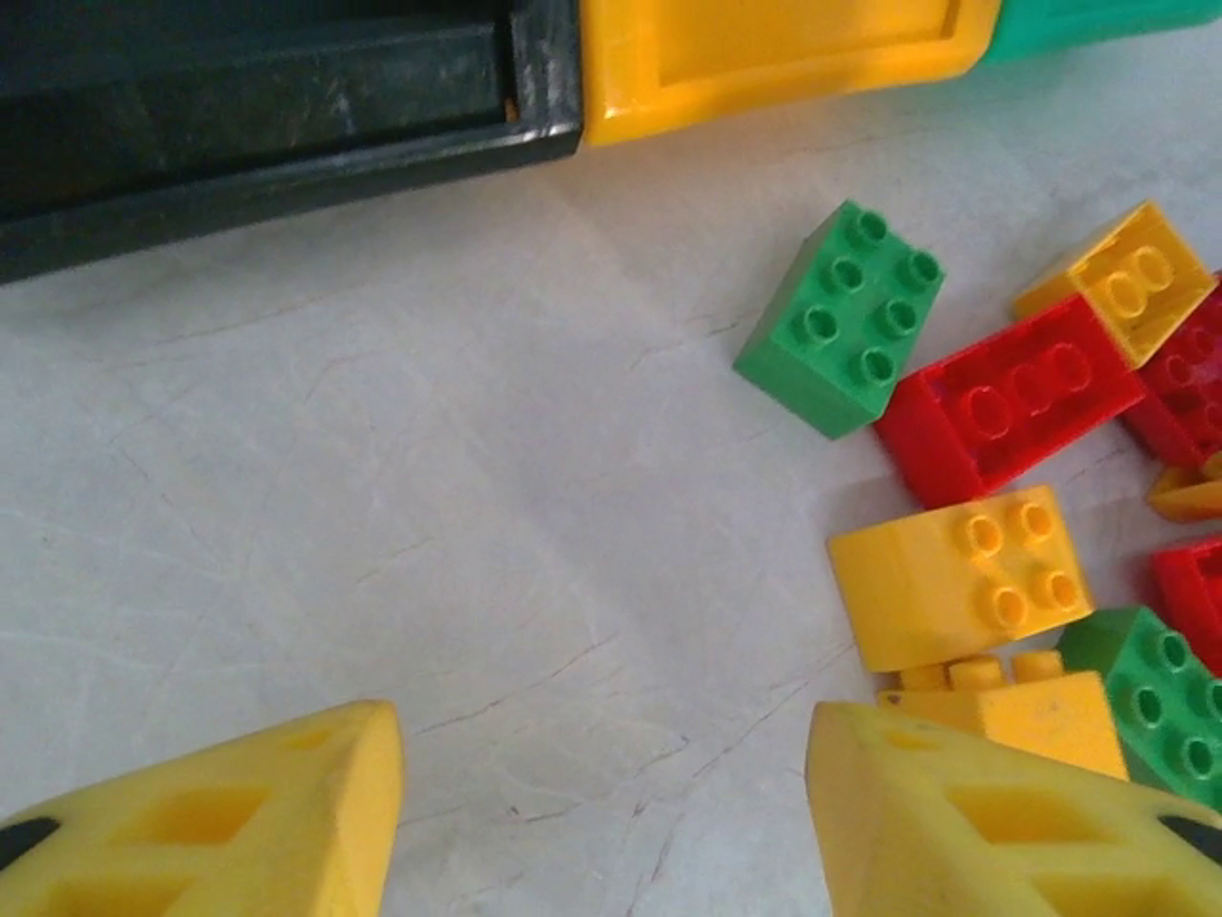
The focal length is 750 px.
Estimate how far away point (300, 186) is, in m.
0.131
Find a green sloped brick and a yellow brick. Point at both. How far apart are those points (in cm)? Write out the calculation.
Green sloped brick: pixel (829, 344), depth ≈ 16.9 cm
Yellow brick: pixel (948, 583), depth ≈ 16.1 cm
Offset in the image plane ≈ 5.8 cm
Depth offset = 16.9 - 16.1 = 0.8 cm
Total distance = √(offset in the image plane² + depth offset²) = √(5.8² + 0.8²) = 5.9 cm
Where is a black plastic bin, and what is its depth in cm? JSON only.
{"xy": [163, 119], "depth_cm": 11.8}
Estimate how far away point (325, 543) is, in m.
0.145
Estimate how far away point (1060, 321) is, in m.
0.192
